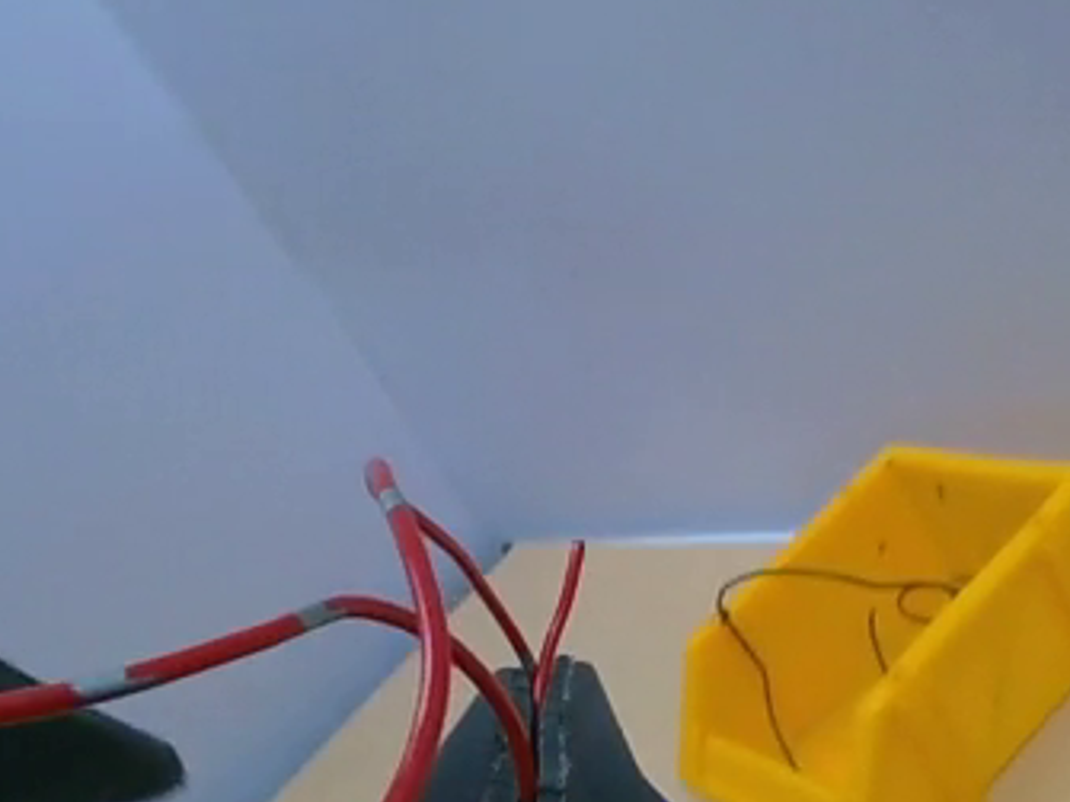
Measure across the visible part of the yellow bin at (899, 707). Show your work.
Actual size: about 12.8 cm
Edges: (792, 543), (1023, 740)
Size in the image = sqrt((1023 - 792)^2 + (740 - 543)^2) = 304 px
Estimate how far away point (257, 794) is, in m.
0.844
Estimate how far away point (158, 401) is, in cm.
81.3
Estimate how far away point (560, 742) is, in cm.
11.5
